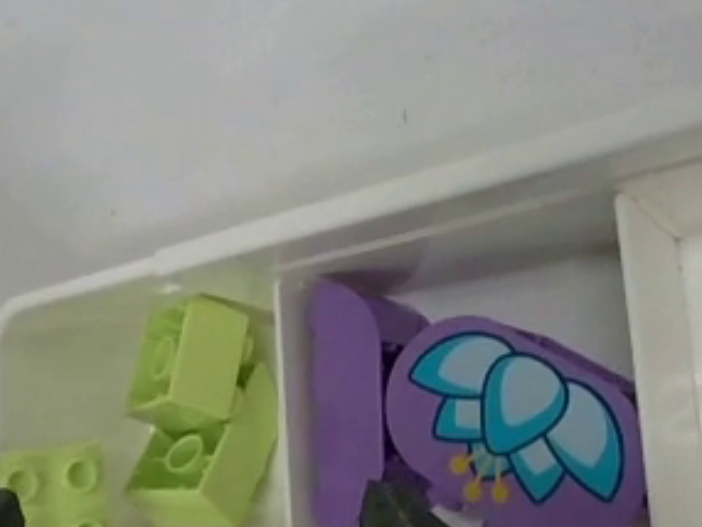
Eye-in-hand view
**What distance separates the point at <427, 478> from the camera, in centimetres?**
22

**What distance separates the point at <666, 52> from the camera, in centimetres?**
25

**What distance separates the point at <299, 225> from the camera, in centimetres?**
22

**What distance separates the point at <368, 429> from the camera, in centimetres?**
23

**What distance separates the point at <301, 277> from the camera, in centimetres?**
25

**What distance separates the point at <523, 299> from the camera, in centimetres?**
25

